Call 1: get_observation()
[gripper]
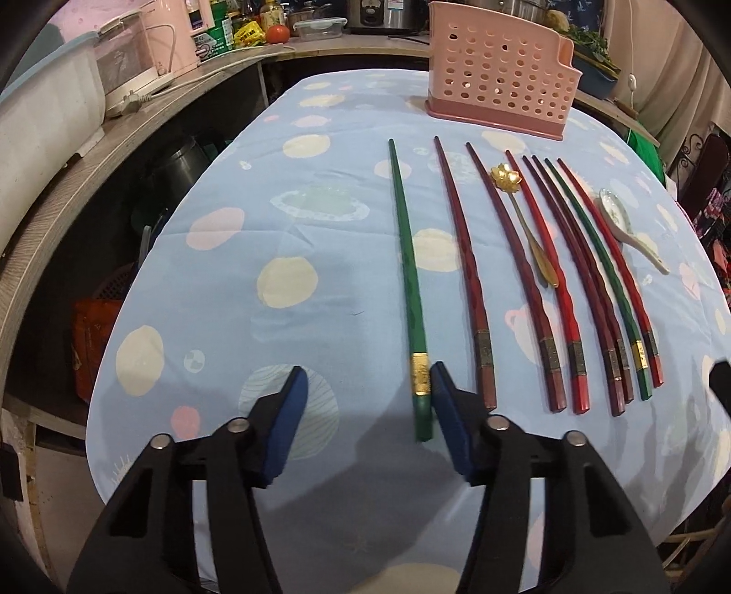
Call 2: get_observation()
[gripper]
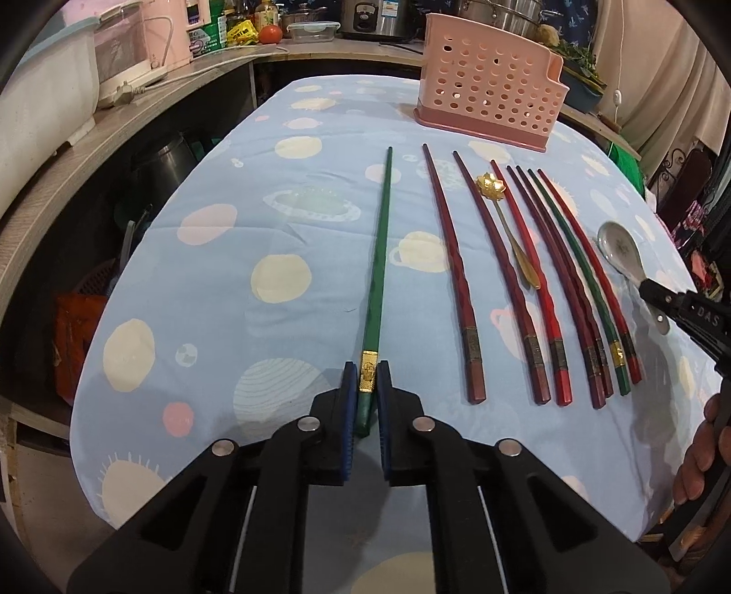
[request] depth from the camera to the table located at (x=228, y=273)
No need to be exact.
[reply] 153 millimeters
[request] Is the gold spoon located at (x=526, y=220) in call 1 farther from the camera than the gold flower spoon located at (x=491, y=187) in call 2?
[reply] No
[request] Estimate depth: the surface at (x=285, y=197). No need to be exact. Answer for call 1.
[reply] 192 millimeters
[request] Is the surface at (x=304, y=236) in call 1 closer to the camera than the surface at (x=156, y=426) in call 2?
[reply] No
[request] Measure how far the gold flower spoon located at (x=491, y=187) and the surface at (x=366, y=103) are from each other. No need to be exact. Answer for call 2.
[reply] 228 millimeters
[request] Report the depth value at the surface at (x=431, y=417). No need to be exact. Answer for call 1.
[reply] 113 millimeters
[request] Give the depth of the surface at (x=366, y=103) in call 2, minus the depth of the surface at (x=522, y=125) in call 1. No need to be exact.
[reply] 64 millimeters
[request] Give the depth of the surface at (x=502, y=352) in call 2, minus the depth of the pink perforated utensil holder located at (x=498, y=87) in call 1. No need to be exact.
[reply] -83 millimeters
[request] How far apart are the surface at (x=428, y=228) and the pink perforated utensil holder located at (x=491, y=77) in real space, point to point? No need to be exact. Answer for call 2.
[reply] 223 millimeters
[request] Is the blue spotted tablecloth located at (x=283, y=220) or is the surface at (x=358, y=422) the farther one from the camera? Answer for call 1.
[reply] The blue spotted tablecloth located at (x=283, y=220)
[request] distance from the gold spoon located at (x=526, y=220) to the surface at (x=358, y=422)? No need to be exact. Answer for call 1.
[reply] 175 millimeters
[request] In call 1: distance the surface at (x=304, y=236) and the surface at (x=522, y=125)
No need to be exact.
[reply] 293 millimeters
